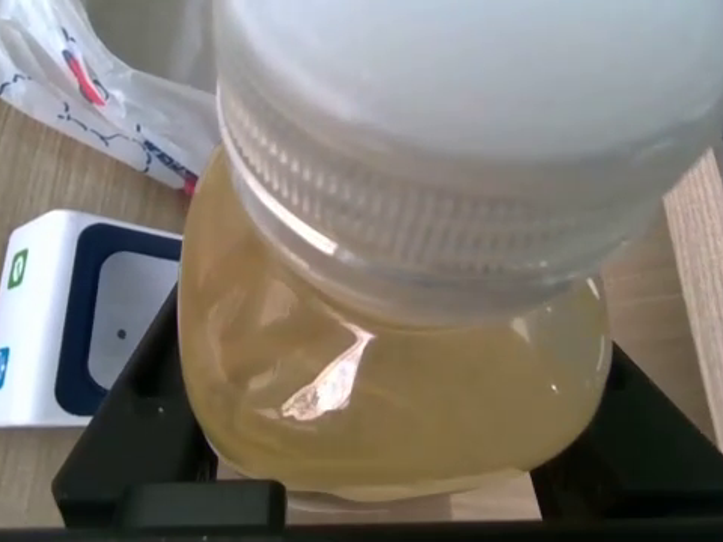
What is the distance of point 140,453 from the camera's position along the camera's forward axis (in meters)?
0.070

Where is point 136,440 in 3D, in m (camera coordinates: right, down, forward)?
(-0.034, 0.026, 0.071)

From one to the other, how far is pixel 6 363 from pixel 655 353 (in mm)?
333

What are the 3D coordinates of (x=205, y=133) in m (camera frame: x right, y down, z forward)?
(-0.096, -0.084, 0.291)

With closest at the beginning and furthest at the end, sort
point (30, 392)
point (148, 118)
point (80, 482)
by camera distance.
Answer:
point (80, 482), point (30, 392), point (148, 118)

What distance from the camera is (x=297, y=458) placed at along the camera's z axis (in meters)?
0.075

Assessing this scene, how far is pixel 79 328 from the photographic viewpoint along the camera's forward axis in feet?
0.637

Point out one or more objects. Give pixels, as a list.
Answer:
- bottle [405,301]

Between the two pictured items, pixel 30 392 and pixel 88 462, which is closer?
pixel 88 462

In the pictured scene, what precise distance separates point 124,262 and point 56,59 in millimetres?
120

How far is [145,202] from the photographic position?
295mm

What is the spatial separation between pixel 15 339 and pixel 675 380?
12.78 inches

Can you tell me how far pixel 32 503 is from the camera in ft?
0.701

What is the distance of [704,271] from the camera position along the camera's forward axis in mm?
256

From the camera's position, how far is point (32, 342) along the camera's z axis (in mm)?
187

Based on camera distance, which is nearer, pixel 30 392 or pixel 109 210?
pixel 30 392

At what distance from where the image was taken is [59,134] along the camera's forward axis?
26.1cm

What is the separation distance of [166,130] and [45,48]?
70mm
